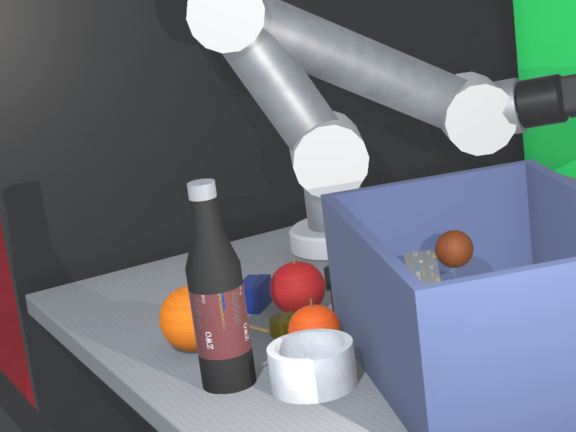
[request] Can you tell how far the block near [257, 293] is from the camera?
[reply] Depth: 164 cm.
[request] Which is further into the scene, the ball near [454, 248] or point [568, 331]?
[reply] The ball near [454, 248] is the more distant one.
[request] Length of the straight line joining the block near [257, 293] and the ball near [454, 248]?
[reply] That's roughly 30 cm.
[request] Quick one: point [299, 305] or the bottle near [217, 298], which is farther out from the camera?
[reply] Point [299, 305] is more distant.
